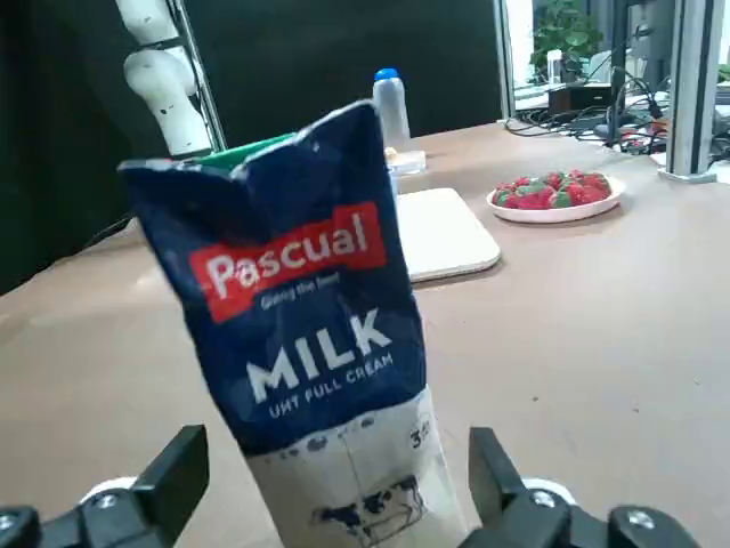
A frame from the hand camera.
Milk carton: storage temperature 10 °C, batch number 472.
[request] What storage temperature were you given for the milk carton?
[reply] 10 °C
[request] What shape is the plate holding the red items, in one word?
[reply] Round
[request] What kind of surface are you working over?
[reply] I am working over a light brown tabletop.
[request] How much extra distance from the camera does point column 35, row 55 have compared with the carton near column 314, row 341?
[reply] Approximately 78.3 cm
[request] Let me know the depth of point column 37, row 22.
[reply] Approximately 91.9 cm
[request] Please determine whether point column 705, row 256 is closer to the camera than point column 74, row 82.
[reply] Yes
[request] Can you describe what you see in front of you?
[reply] A crumpled blue and white milk carton stands between two black gripper fingers, close to the camera. Behind it on the table are a white board, a plate of red and green strawberry-like items and a clear bottle with a blue cap. A white robot arm stands against a dark backdrop at the upper left, and there are tangled cables at the upper right.
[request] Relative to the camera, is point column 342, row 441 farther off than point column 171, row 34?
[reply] No
